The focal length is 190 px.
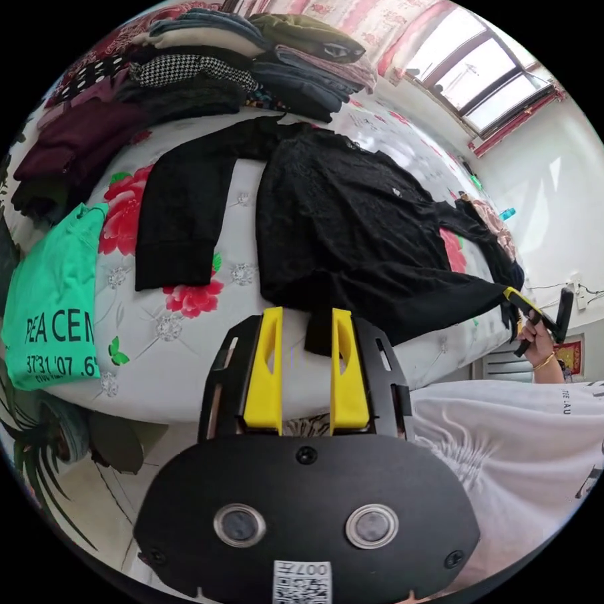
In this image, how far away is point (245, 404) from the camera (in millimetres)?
64

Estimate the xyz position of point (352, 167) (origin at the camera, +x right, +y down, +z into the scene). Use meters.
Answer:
(0.113, -0.313, 0.364)

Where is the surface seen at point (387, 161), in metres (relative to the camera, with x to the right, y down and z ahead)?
(0.246, -0.418, 0.428)

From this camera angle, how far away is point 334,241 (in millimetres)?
278

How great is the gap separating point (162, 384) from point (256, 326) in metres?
0.158

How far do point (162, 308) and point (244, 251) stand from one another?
0.123 metres

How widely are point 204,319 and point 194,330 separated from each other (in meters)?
0.017

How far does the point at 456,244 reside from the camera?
440 millimetres

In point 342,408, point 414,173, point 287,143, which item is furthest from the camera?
point 414,173

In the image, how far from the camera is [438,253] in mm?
363

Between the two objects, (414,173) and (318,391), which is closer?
(318,391)

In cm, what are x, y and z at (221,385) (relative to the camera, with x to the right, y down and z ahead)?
(-3.4, 3.5, 7.0)

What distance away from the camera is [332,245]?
27.4 cm

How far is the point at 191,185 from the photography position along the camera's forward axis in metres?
0.230

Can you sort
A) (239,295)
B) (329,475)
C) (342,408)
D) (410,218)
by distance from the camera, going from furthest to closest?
(410,218)
(239,295)
(342,408)
(329,475)

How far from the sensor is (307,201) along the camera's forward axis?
11.13 inches

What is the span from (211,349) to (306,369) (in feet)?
0.356

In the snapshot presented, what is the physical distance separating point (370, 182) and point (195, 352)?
0.470 m

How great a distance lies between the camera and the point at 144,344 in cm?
16.2

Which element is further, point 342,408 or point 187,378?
point 187,378

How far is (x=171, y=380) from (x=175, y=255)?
144 millimetres

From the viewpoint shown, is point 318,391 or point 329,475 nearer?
point 329,475

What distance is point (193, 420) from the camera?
0.167 meters
